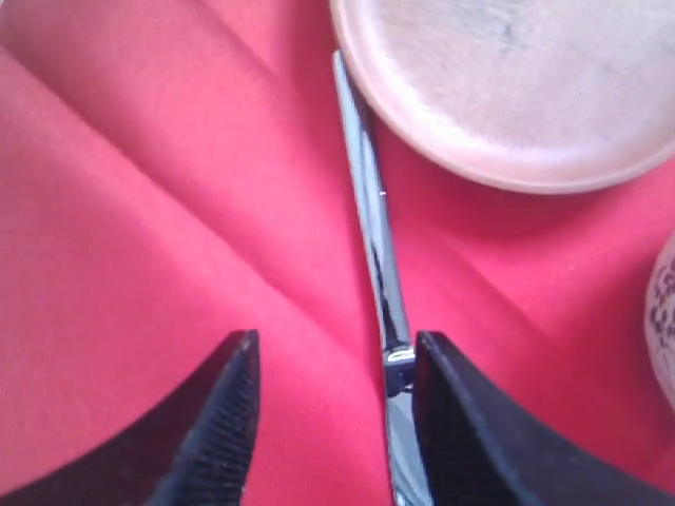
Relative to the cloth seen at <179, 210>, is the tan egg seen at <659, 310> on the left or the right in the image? right
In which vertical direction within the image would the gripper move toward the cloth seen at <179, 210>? up
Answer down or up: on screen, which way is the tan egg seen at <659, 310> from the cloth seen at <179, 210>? down
